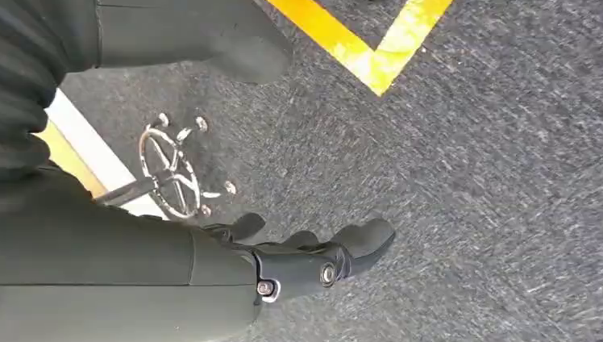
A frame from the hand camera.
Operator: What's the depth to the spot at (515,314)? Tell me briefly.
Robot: Measured from the camera, the spot at (515,314) is 67.1 centimeters away.
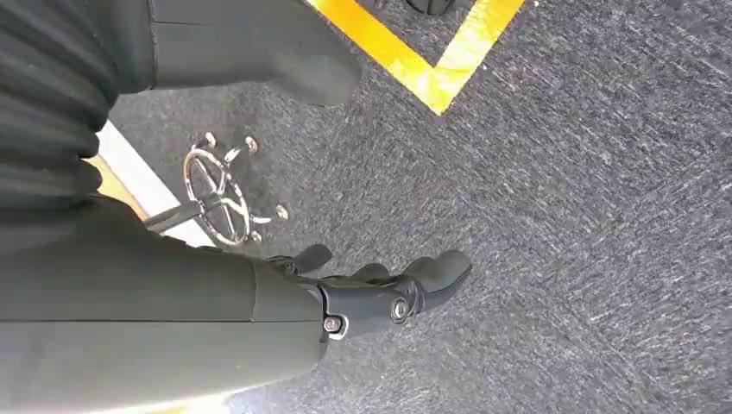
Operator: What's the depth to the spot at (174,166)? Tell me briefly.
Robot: Measured from the camera, the spot at (174,166) is 141.7 centimeters away.
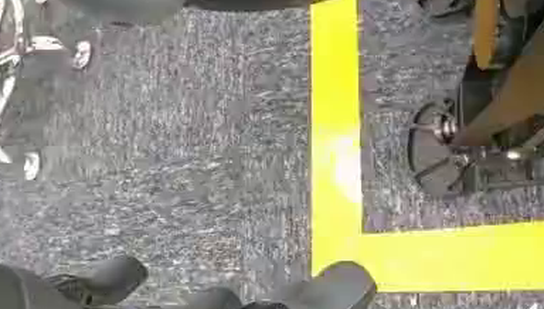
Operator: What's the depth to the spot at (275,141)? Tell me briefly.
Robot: Measured from the camera, the spot at (275,141) is 78.3 centimeters away.
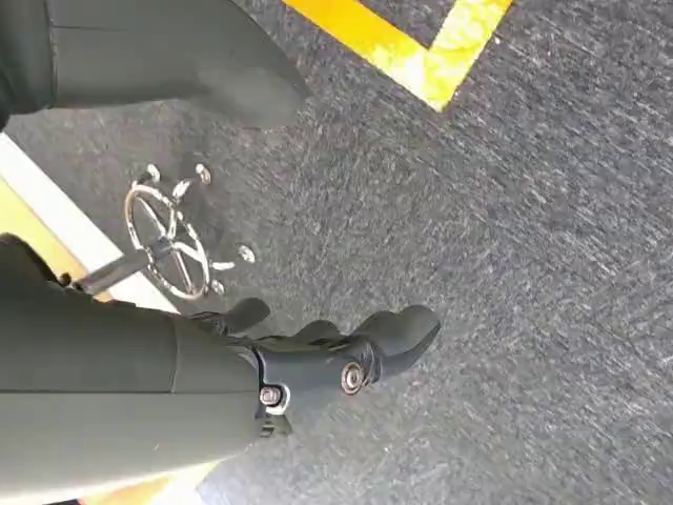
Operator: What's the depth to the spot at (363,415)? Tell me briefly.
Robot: Measured from the camera, the spot at (363,415) is 111.2 centimeters away.
